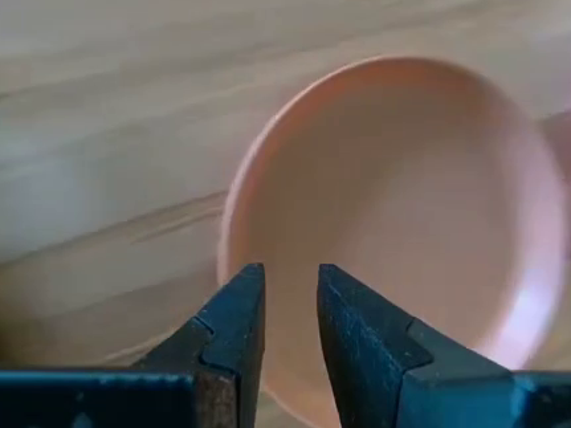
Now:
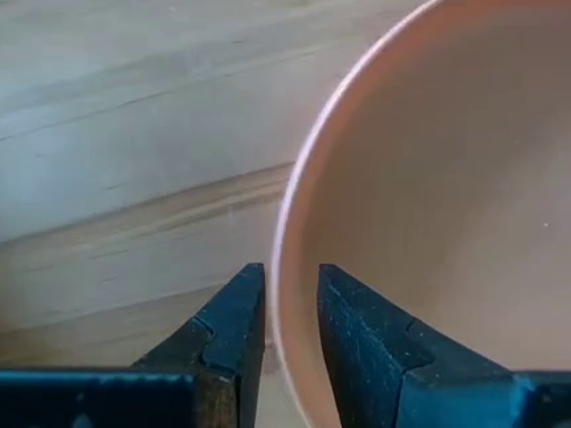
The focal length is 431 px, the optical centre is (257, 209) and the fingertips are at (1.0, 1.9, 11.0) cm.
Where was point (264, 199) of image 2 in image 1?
[208, 217]
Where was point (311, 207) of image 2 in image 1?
[240, 220]
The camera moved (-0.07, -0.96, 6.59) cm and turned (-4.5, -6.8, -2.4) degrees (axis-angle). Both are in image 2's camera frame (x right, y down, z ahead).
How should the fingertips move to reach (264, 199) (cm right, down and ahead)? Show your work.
Match in image 1: (208, 217)
Lens distortion: small
Without the rotation = (208, 217) rotated by (4.5, 6.8, 2.4) degrees = (260, 182)
Parallax in y = 182 − 199 = -17 px
Pixels from centre = 182 − 209 = -27 px
Depth = (focal length × move down − pixels from centre × move ahead) ÷ parallax = (431 × (-0.96) − (-27) × 6.59) ÷ (-17) = (-413.76 − (-177.93)) ÷ (-17) = -235.83 ÷ (-17) = 13.9 cm
Right of the camera = (x − centre x) × depth ÷ focal length = (264 − 257) × 13.9 ÷ 431 = 0.2 cm
Down from the camera = (y − centre y) × depth ÷ focal length = (199 − 209) × 13.9 ÷ 431 = -0.3 cm
From the fingertips = (right, down, depth) − fingertips = (0.2, -0.3, 13.9) − (1.0, 1.9, 11.0) = (-0.8, -2.2, 2.9) cm
Between the fingers? no
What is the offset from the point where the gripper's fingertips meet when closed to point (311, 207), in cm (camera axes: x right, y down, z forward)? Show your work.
Match in image 1: (240, 220)
Lens distortion: small
Without the rotation = (240, 220) rotated by (4.5, 6.8, 2.4) degrees = (292, 186)
Parallax in y = 186 − 207 = -21 px
Pixels from centre = 186 − 209 = -23 px
Depth = (focal length × move down − pixels from centre × move ahead) ÷ parallax = (431 × (-0.96) − (-23) × 6.59) ÷ (-21) = (-413.76 − (-151.57)) ÷ (-21) = -262.19 ÷ (-21) = 12.5 cm
Right of the camera = (x − centre x) × depth ÷ focal length = (311 − 257) × 12.5 ÷ 431 = 1.6 cm
Down from the camera = (y − centre y) × depth ÷ focal length = (207 − 209) × 12.5 ÷ 431 = -0.1 cm
From the fingertips = (right, down, depth) − fingertips = (1.6, -0.1, 12.5) − (1.0, 1.9, 11.0) = (0.6, -2.0, 1.5) cm
Between the fingers? no
